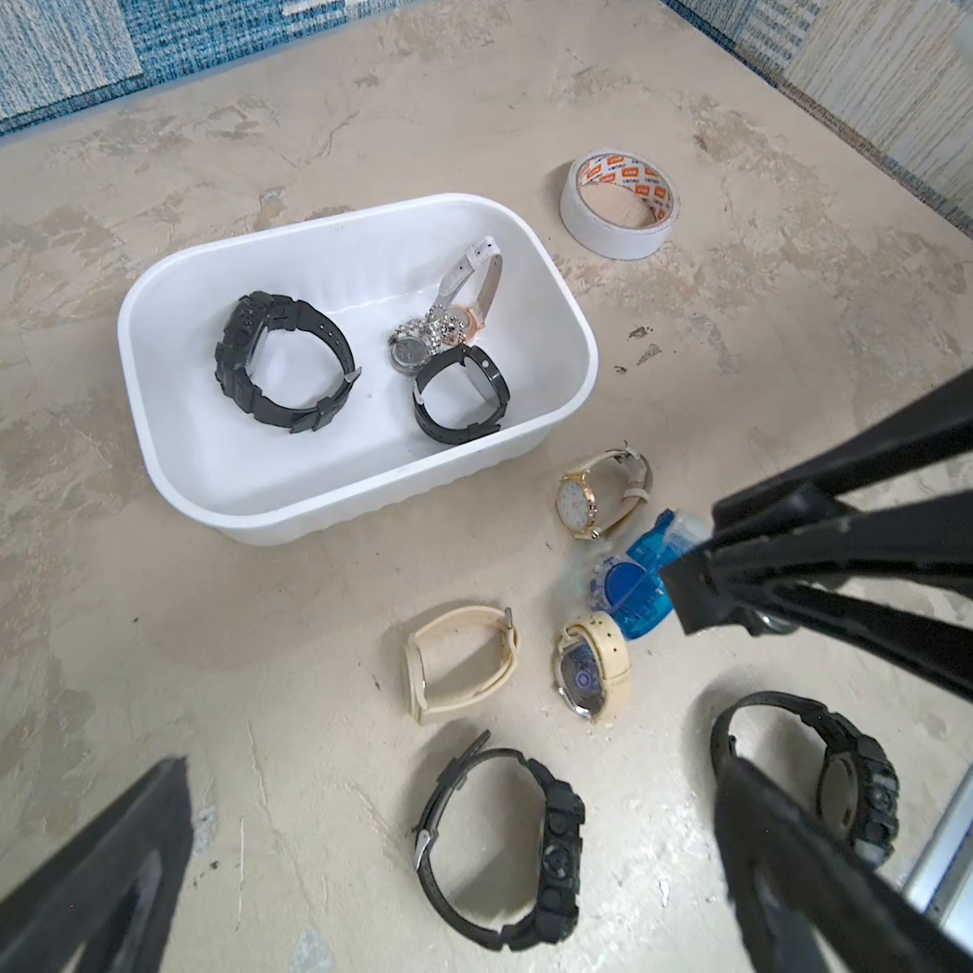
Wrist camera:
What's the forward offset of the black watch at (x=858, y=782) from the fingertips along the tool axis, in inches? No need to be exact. It's 4 inches.
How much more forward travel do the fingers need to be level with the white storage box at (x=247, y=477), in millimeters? Around 219 millimeters to go.
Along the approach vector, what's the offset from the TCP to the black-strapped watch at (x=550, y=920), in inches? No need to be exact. Looks like 2 inches.
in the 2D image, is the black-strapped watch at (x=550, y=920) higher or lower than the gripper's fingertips The black-strapped watch at (x=550, y=920) is lower in the 2D image.
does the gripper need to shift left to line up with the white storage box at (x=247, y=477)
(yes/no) Yes
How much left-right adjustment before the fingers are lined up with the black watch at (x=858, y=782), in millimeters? From here, 185 millimeters to the right.
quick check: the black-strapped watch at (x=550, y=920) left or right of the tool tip Right, no doubt.
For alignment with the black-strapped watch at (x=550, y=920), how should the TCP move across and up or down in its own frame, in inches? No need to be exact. You'd move 1 inch to the right and 6 inches down.
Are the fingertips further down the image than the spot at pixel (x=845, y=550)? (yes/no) Yes.
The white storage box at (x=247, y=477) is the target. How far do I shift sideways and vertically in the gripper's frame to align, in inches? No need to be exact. In the tool frame, pointing the fingers straight at the white storage box at (x=247, y=477) calls for a shift of 5 inches to the left and 2 inches down.
